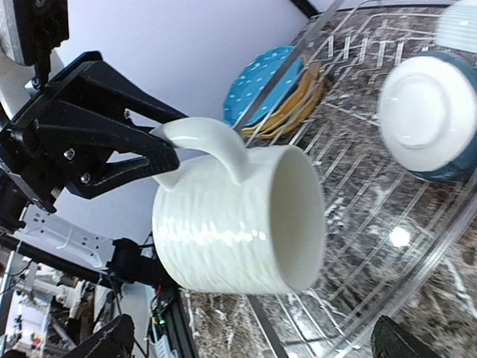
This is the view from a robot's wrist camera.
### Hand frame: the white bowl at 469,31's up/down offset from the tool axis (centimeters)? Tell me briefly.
14.3 centimetres up in the tool frame.

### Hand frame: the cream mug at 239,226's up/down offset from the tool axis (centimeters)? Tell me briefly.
1.5 centimetres up in the tool frame.

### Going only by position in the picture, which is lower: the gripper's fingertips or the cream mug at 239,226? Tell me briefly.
The gripper's fingertips are lower in the picture.

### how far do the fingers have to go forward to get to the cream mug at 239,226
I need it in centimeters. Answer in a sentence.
I'd say 5.4 centimetres.

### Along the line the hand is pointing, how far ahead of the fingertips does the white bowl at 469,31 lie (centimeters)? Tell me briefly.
Approx. 14.0 centimetres.

